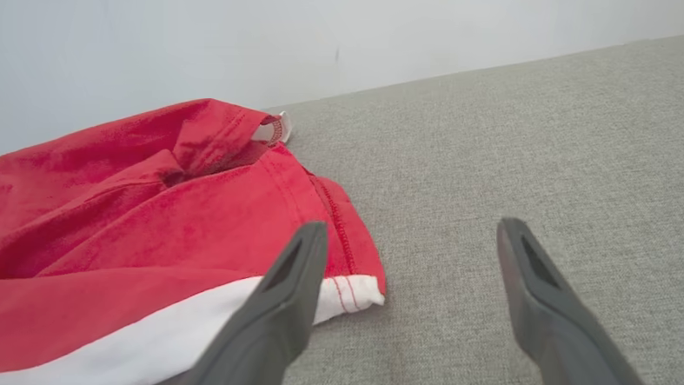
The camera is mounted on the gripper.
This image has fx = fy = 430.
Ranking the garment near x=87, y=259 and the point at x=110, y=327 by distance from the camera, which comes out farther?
The garment near x=87, y=259.
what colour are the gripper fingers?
dark grey
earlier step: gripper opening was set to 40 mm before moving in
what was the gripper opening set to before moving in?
it was set to 40 mm.
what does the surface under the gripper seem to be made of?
it looks like a woven grey fabric.
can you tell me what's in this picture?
a red piece of fabric with a white band along its edge lies crumpled on a grey woven surface by a pale wall, with two gripper fingers reaching in from the bottom.
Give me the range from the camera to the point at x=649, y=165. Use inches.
8.4 in.
